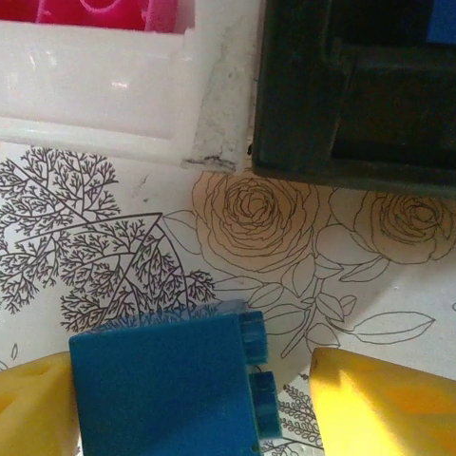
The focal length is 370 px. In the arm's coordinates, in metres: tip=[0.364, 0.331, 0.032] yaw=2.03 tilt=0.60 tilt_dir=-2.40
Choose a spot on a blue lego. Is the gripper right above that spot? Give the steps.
Blue lego: pixel (167, 389)
Spot straight below the gripper: (199, 369)
Error right in the picture ≈ -0.004 m
Error up in the picture ≈ 0.000 m
Picture right, in the arm's axes = (cos(yaw), sin(yaw)) = (cos(2.03), sin(2.03)) = (-0.443, 0.896)
Picture up, in the arm's axes = (-sin(yaw), cos(yaw)) = (-0.896, -0.443)
Move = error right × picture right + error up × picture up = -0.004 × (-0.443, 0.896) + 0.000 × (-0.896, -0.443) = (0.002, -0.004) m
Target = tip + move = (0.364, 0.331) + (0.002, -0.004) = (0.366, 0.327) m
Length of the move = √(0.002² + (-0.004)²) = 0.004 m
Lined up (within 0.02 m)? 0.004 < 0.02, so yes
